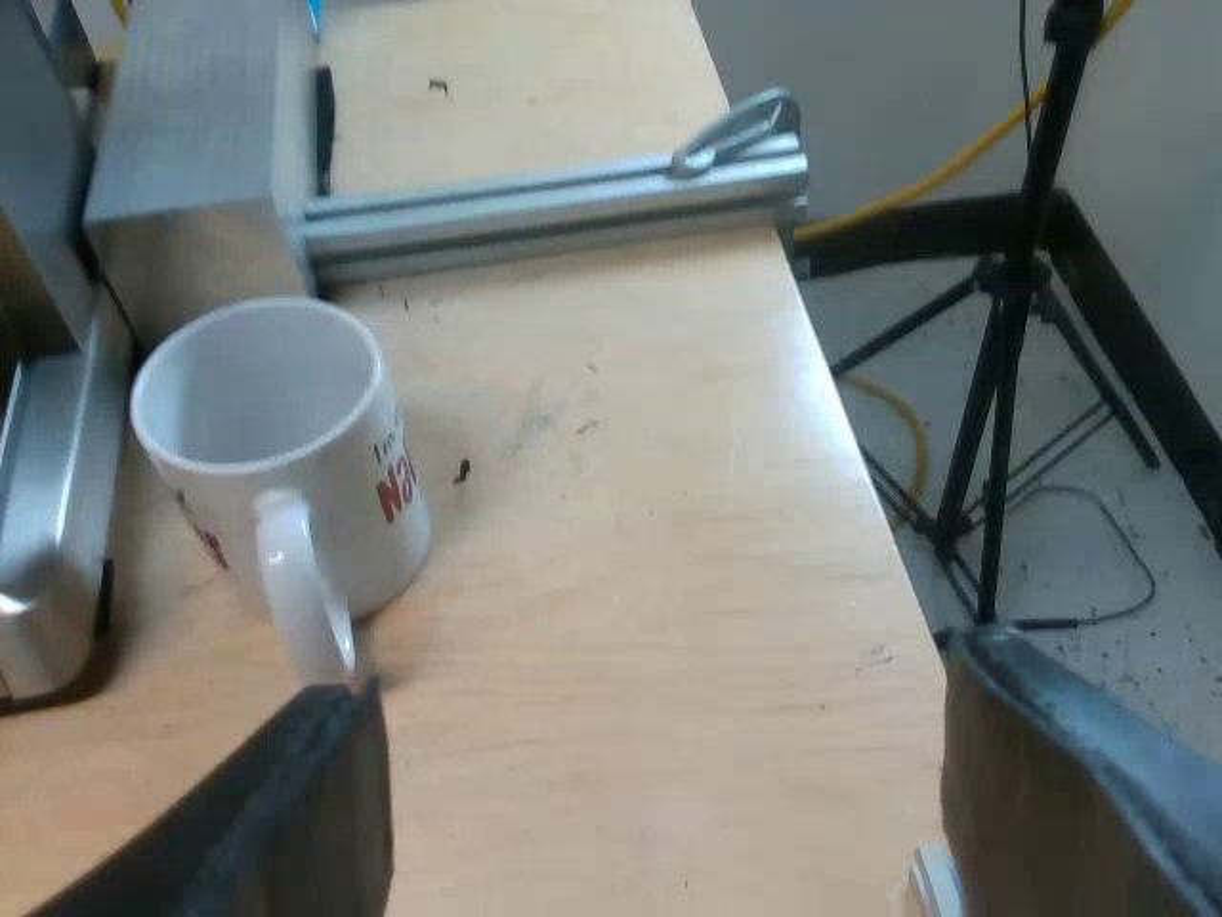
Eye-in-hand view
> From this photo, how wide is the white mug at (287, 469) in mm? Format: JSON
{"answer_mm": 77}
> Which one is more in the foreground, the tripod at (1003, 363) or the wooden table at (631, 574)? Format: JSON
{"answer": "wooden table"}
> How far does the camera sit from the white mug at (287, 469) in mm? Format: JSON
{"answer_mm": 367}
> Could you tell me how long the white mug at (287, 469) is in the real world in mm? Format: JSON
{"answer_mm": 119}
